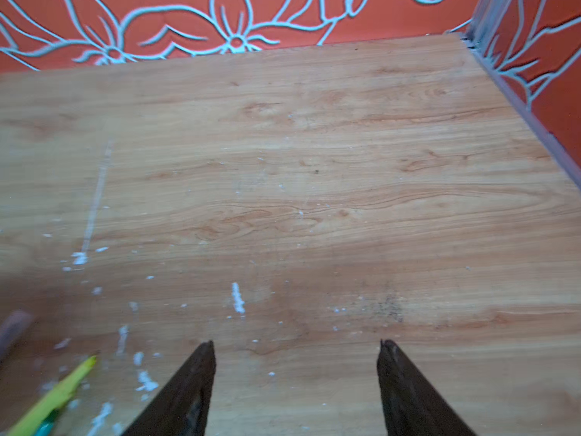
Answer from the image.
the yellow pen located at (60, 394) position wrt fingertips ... 179 millimeters left, 123 millimeters down and 57 millimeters forward
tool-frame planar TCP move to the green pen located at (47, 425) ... 186 millimeters left and 138 millimeters down
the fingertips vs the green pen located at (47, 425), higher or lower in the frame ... higher
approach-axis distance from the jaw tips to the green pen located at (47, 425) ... 45 millimeters
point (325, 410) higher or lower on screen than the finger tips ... lower
